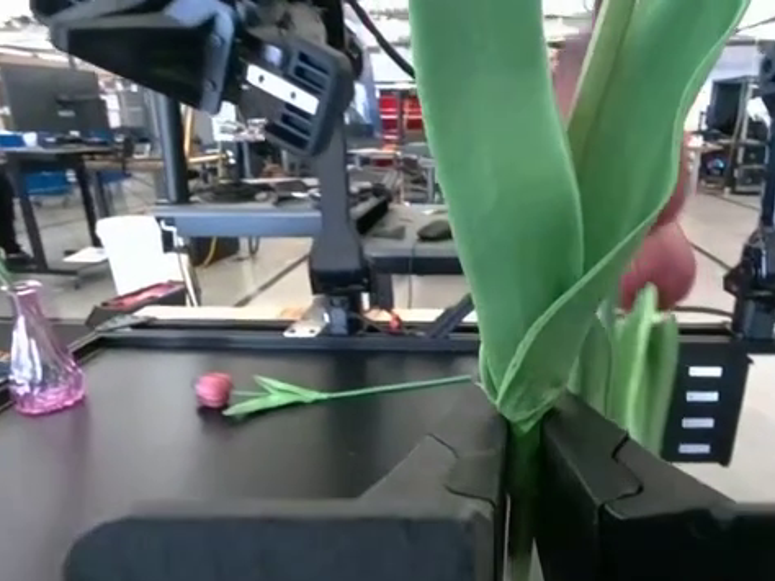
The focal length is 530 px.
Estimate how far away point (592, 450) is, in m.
0.069
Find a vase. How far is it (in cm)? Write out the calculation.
Location: (44, 382)
Opposite edges: (34, 281), (49, 413)
Span in the image = √((49 − 34)² + (413 − 281)²) = 133 px
Actual span ≈ 15.2 cm
Distance from the camera = focal length × actual span ÷ span in the image = 530 × 15.2 ÷ 133 = 60.6 cm
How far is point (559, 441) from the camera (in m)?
0.072
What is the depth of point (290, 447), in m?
0.541
